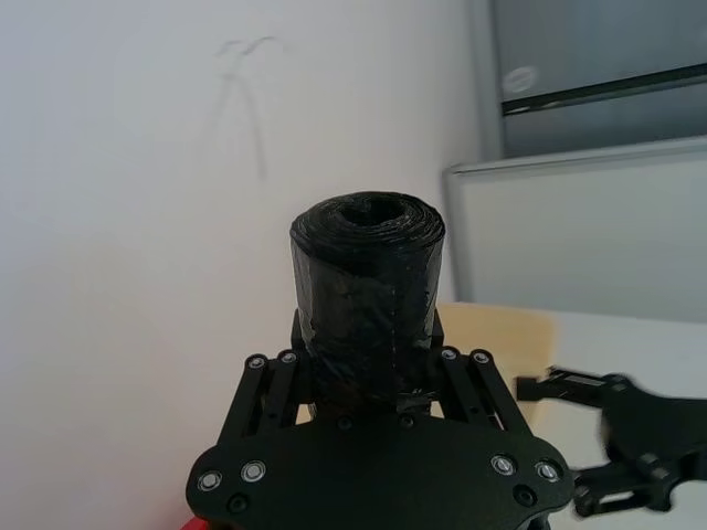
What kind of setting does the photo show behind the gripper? It shows an indoor space with a plain, pale wall that has a few faint marks on it.
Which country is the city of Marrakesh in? Marrakesh is in Morocco.
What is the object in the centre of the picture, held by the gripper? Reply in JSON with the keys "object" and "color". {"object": "roll of plastic bags", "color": "black"}
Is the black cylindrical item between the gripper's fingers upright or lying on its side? It is upright, with its open end facing up.
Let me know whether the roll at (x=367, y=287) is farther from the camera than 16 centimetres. No
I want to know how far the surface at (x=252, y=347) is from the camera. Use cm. Maybe 45.4 centimetres.
